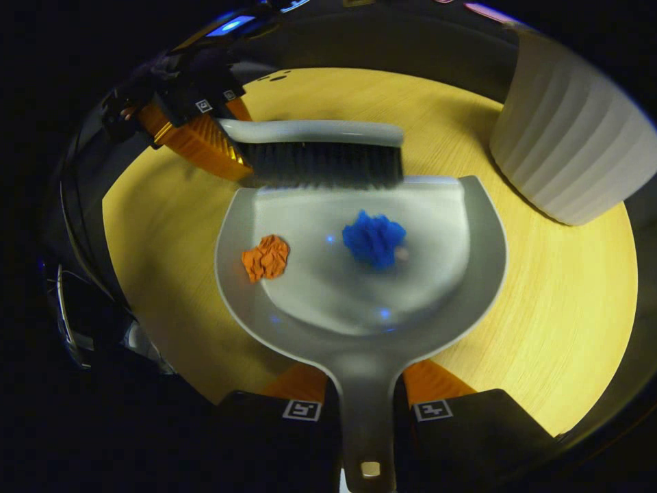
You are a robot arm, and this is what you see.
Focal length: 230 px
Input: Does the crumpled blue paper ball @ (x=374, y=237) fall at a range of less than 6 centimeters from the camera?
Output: Nope
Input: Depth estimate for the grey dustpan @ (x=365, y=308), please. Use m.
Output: Around 0.142 meters
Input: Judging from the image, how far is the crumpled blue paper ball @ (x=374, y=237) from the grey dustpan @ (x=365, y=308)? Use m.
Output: Around 0.057 meters
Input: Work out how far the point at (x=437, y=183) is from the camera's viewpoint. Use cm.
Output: Around 15.3 centimeters
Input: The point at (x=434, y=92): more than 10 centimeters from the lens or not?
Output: Yep
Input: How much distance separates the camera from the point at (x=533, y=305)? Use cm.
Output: Around 10.9 centimeters
